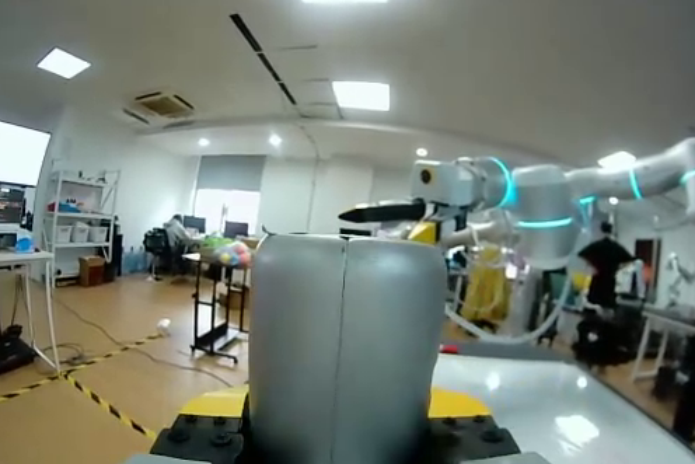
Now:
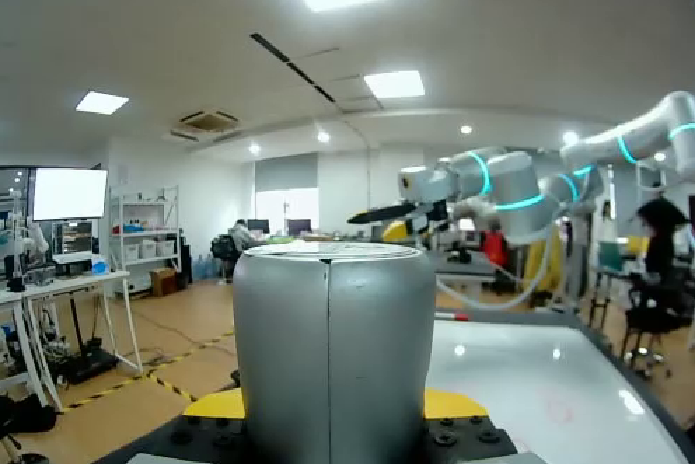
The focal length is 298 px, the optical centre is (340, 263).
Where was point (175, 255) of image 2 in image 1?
[107, 244]
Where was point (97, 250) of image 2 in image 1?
[29, 226]
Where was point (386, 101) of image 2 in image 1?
[347, 111]
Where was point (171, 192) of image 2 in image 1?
[112, 175]
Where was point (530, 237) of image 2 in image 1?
[554, 262]
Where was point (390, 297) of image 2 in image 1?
moved
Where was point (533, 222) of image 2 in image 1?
[559, 246]
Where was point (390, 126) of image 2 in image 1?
[345, 139]
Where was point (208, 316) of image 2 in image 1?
[133, 314]
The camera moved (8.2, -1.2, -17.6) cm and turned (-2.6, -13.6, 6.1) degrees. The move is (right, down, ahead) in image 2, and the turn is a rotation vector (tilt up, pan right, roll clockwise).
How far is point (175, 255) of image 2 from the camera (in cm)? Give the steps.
In image 1: (107, 244)
Lens distortion: too large to triangulate
Depth ≈ 442.1 cm
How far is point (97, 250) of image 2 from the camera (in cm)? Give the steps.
In image 1: (29, 226)
Lens distortion: too large to triangulate
Depth ≈ 362.0 cm
